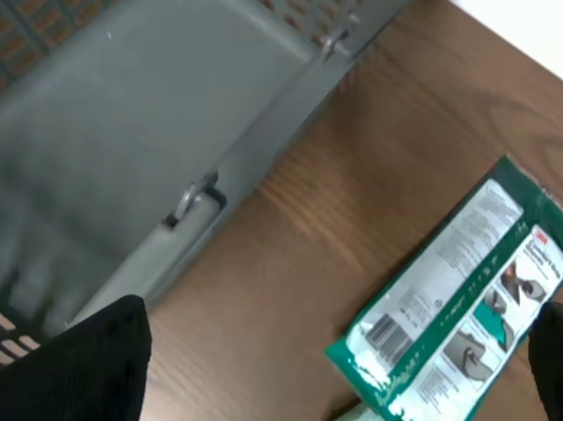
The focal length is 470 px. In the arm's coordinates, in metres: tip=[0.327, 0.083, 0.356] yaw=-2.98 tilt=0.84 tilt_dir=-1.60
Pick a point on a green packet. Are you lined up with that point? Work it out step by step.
Green packet: pixel (420, 355)
Spot straight below the gripper: (259, 334)
Offset right in the picture ~ 0.143 m
Offset up in the picture ~ -0.016 m
Picture right, in the arm's axes = (cos(yaw), sin(yaw)) = (cos(-2.98), sin(-2.98)) = (-0.987, -0.161)
Picture up, in the arm's axes = (-sin(yaw), cos(yaw)) = (0.161, -0.987)
Move = offset right * picture right + offset up * picture up = 0.143 * (-0.987, -0.161) + (-0.016) * (0.161, -0.987) = (-0.144, -0.007) m
Goal = tip + move = (0.327, 0.083) + (-0.144, -0.007) = (0.183, 0.076) m
Distance to move = sqrt((-0.144)**2 + (-0.007)**2) = 0.144 m
Lined up (within 0.02 m)? 0.144 >= 0.02, so no
